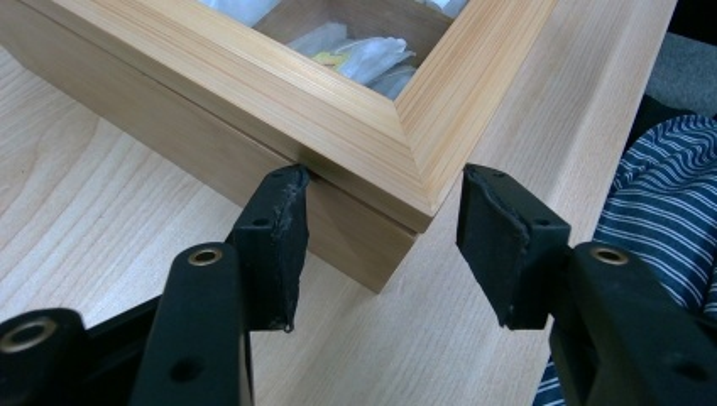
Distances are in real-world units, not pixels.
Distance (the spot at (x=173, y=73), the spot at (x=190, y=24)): 16 mm
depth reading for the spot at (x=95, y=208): 169 mm
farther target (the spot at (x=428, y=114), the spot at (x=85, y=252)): the spot at (x=85, y=252)
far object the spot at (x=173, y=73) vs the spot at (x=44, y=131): the spot at (x=44, y=131)
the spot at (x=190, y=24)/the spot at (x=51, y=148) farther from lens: the spot at (x=51, y=148)
